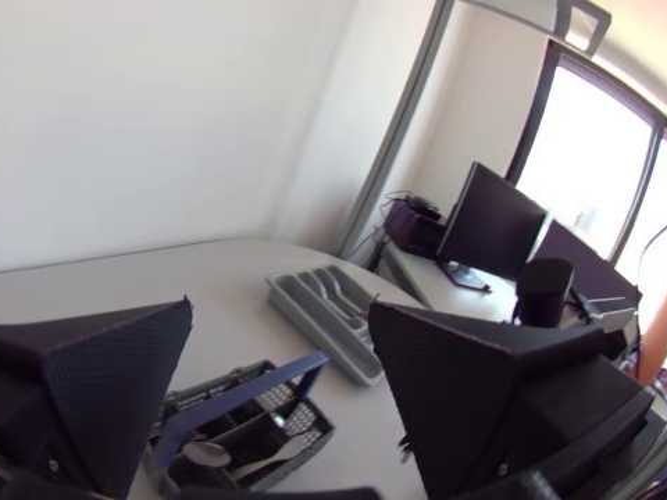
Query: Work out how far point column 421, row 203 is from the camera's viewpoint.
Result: About 1551 mm from the camera.
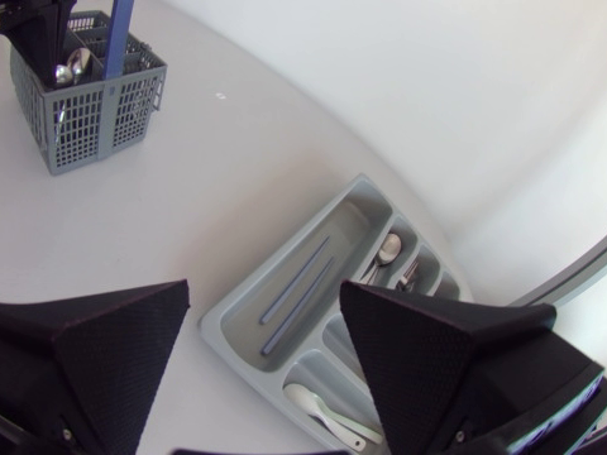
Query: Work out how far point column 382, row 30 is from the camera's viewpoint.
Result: About 536 mm from the camera.
